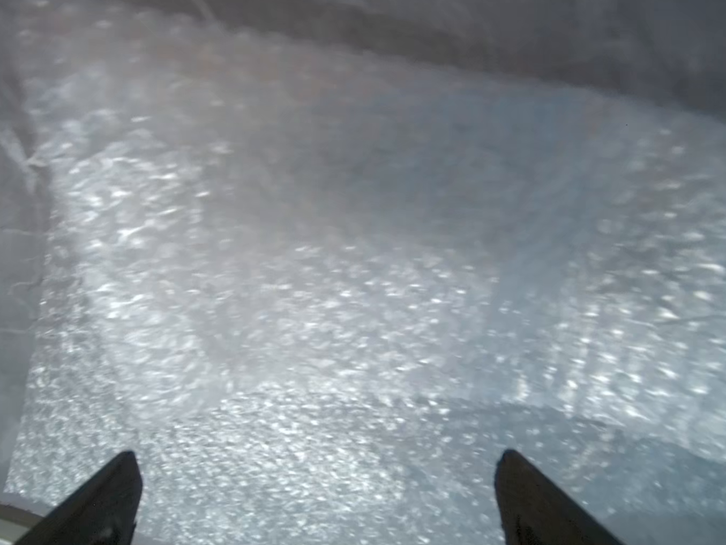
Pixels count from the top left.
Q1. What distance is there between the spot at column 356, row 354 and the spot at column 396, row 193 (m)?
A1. approx. 0.074 m

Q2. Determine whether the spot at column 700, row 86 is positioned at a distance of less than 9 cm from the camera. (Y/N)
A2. N

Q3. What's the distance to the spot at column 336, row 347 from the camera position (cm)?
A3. approx. 17.6 cm

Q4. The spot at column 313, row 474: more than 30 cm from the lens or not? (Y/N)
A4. N

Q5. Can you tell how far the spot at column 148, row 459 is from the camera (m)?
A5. approx. 0.190 m

